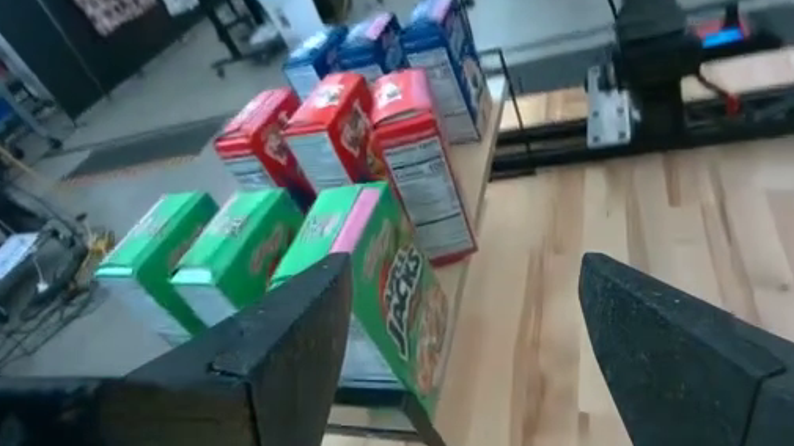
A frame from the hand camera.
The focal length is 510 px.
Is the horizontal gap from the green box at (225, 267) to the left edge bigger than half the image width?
no
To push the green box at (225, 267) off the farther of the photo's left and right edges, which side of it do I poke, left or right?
left
